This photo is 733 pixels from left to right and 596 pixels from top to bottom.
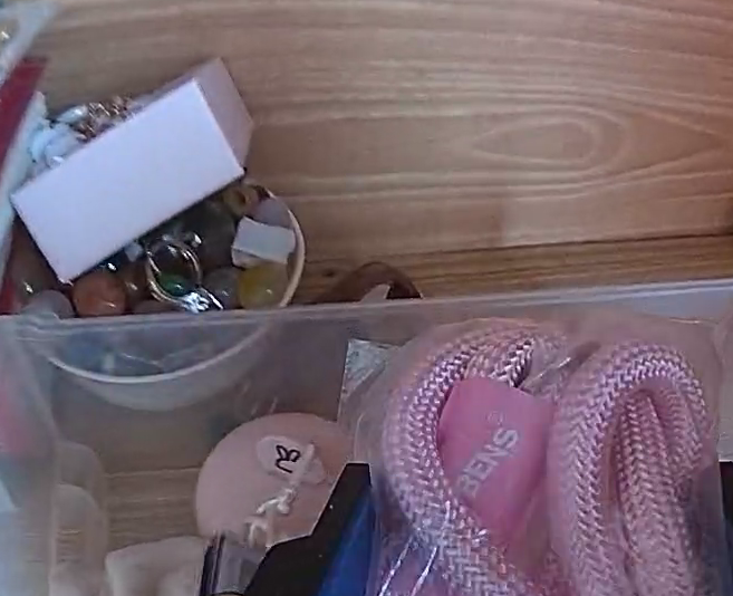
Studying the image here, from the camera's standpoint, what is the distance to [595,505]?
9.9 centimetres

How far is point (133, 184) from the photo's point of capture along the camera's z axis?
19.9cm

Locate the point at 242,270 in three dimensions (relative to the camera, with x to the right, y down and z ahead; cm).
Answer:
(-4.3, -0.9, 23.2)

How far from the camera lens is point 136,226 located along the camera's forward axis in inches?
8.11

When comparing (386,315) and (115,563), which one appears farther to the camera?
(386,315)

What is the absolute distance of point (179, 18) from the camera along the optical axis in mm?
237

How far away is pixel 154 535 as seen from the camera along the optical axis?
219mm

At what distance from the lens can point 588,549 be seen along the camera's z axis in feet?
0.312

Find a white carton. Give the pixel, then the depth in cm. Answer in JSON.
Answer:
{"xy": [153, 210], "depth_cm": 20.4}

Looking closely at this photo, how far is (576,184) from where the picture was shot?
0.322m

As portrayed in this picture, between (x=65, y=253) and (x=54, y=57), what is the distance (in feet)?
0.281

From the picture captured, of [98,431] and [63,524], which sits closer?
[63,524]

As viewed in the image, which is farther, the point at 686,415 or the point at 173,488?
the point at 173,488

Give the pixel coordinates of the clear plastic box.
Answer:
(19, 388)

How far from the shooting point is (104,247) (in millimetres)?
207

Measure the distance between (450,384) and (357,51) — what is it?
178 millimetres

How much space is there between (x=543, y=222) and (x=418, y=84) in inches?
4.14

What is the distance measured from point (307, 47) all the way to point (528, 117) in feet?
0.341

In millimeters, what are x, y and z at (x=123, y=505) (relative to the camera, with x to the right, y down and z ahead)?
(-89, 70, 225)
